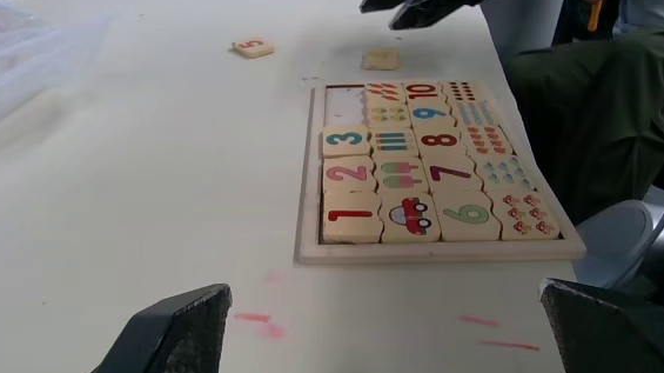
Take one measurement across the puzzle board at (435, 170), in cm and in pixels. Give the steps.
Actual span ≈ 13.0 cm
Endpoints: (304, 173), (537, 169)
Apparent span = √((537 − 304)² + (173 − 169)²) = 233 px
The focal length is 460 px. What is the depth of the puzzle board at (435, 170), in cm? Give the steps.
Distance from the camera = focal length × actual span / apparent span = 460 × 13.0 / 233 = 25.7 cm
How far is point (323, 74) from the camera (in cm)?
37.7
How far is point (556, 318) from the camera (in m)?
0.097
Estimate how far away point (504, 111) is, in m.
0.318
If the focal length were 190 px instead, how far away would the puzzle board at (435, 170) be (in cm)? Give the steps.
Distance from the camera = focal length × actual span / apparent span = 190 × 13.0 / 233 = 10.6 cm
